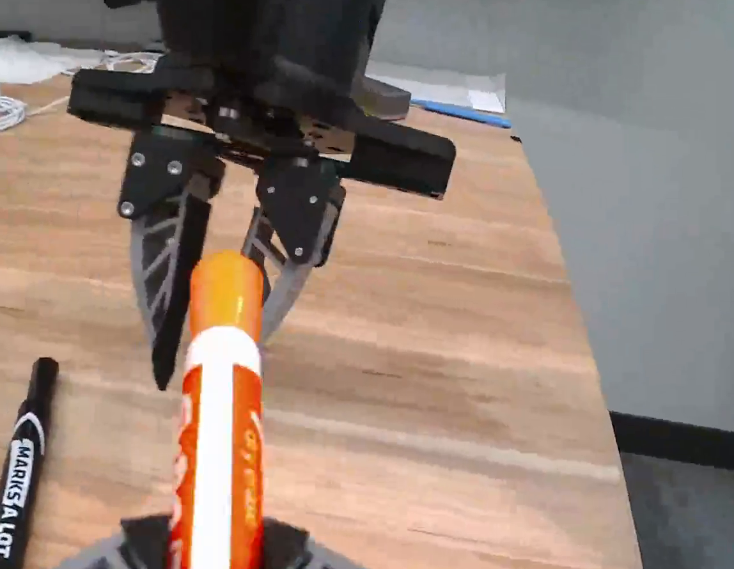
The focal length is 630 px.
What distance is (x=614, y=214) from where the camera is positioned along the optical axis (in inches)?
46.81

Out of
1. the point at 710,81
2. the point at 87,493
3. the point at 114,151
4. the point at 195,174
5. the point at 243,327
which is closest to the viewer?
the point at 243,327

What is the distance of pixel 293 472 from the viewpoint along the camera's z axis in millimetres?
299

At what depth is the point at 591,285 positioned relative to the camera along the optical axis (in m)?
1.27

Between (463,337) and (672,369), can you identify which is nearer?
(463,337)

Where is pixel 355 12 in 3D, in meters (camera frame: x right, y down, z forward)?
(-0.002, -0.090, 0.214)

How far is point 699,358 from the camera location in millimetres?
1355

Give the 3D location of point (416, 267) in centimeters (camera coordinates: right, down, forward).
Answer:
(4.0, -1.4, 49.5)

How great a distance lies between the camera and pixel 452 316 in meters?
0.44

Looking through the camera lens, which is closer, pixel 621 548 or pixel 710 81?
pixel 621 548

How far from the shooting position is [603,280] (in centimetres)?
126.3

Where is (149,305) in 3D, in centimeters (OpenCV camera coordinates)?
(-8.1, 0.6, 23.1)

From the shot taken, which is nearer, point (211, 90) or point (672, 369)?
point (211, 90)

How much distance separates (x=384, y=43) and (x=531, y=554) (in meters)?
0.91

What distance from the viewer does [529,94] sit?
1082mm

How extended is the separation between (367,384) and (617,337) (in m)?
1.10

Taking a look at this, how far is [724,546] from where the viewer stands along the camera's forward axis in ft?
4.26

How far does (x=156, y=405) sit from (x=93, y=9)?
94.3cm

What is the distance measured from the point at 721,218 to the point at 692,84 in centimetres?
26.2

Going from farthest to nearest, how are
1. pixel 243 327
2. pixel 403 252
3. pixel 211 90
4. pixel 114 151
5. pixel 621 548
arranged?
pixel 114 151 → pixel 403 252 → pixel 621 548 → pixel 211 90 → pixel 243 327

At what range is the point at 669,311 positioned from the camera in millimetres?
1296

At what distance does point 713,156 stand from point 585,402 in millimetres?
917

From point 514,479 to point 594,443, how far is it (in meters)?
0.06
